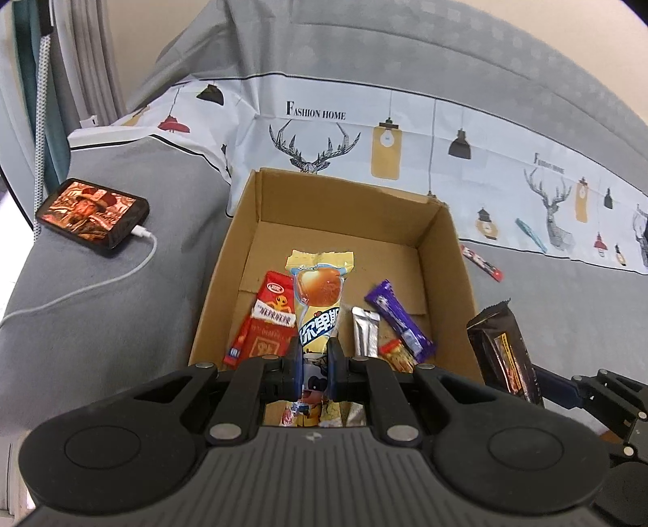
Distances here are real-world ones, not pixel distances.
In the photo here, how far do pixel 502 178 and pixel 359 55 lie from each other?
419mm

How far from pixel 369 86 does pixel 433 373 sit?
598mm

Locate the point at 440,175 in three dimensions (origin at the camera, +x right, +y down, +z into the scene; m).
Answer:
(0.264, -0.203, 0.580)

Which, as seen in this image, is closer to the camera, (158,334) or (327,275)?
(327,275)

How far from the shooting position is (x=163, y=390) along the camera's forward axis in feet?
0.248

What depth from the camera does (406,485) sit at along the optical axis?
0.140 ft

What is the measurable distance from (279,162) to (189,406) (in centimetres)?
57.1

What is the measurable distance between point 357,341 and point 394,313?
61 mm

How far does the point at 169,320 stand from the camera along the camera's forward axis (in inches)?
11.47

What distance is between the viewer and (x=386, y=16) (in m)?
0.436

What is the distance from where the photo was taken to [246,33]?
447 millimetres

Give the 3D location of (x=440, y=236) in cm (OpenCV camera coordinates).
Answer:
(18.0, -5.0, 40.8)

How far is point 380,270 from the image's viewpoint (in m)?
0.447

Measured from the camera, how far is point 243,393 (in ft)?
0.248

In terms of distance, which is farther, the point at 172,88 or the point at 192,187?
the point at 172,88

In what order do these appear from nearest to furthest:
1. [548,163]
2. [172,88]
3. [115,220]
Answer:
[115,220] → [172,88] → [548,163]

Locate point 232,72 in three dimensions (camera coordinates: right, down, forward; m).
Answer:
(-0.173, -0.411, 0.510)

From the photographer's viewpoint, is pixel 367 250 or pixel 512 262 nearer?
pixel 367 250

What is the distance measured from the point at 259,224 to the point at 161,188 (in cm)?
17.4

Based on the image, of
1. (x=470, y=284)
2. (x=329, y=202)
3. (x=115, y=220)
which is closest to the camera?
(x=115, y=220)

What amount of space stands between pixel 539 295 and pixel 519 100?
0.454 meters

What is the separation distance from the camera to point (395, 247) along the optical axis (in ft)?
1.564

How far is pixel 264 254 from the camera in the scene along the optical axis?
0.432 m
